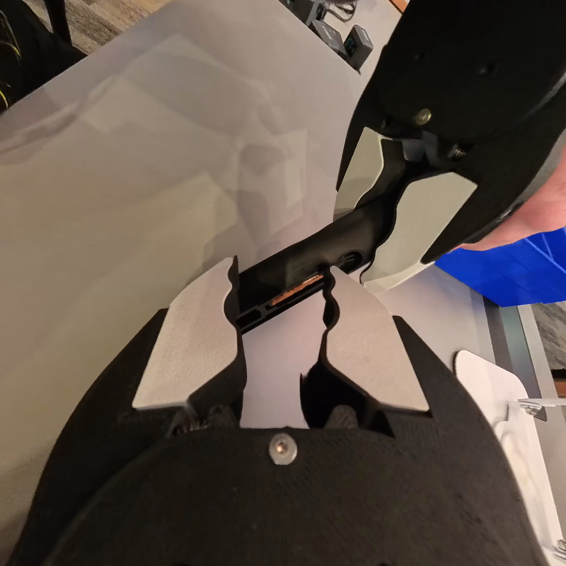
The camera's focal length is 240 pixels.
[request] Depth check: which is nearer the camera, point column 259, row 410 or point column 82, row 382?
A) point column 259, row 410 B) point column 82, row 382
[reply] B
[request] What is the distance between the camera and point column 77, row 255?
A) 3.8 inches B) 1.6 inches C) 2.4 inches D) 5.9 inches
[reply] D
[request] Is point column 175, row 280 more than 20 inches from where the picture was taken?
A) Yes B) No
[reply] B
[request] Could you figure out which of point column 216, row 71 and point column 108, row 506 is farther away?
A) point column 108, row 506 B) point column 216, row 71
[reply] B
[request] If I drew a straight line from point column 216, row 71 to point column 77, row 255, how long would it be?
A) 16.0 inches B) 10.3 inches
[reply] B
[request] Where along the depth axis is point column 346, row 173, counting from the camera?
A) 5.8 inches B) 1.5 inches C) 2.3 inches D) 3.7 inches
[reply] A
